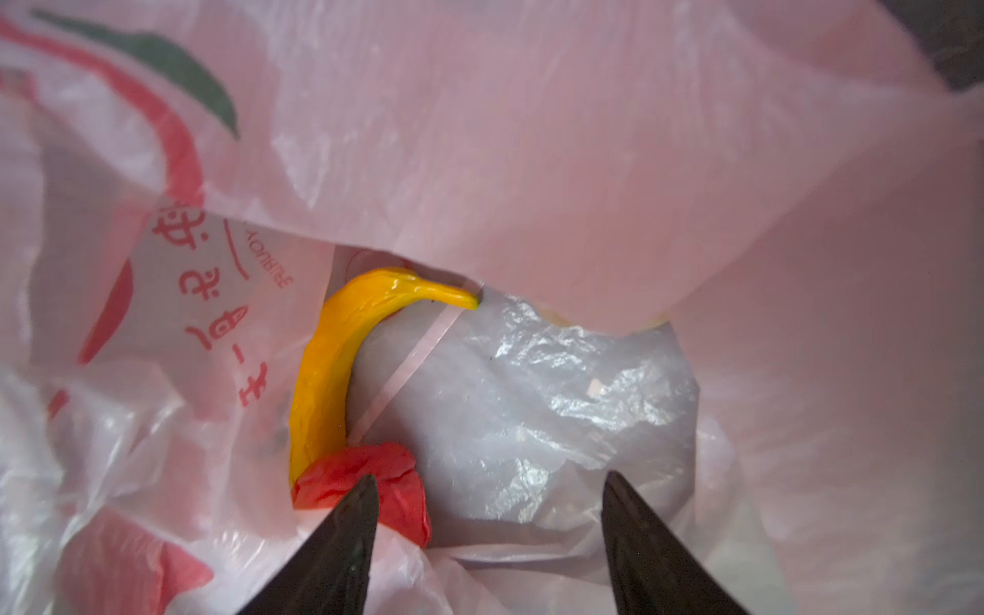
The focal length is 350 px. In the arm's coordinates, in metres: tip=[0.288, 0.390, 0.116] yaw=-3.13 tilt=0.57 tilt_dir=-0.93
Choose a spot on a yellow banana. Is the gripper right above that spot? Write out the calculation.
Yellow banana: at (387, 289)
Spot straight below the gripper: (546, 394)
Gap right in the image ≈ -0.083 m
Gap up in the image ≈ 0.053 m
Image right, in the arm's axes = (cos(yaw), sin(yaw)) = (cos(-3.13), sin(-3.13)) = (-1.000, -0.012)
Image up, in the arm's axes = (-sin(yaw), cos(yaw)) = (0.012, -1.000)
Move = gap right × image right + gap up × image up = -0.083 × (-1.000, -0.012) + 0.053 × (0.012, -1.000) = (0.084, -0.052) m
Goal = tip + move = (0.288, 0.390) + (0.084, -0.052) = (0.372, 0.338) m
Length of the move = √(0.084² + (-0.052)²) = 0.099 m
Lined up (within 0.02 m)? 0.099 ≥ 0.02, so no
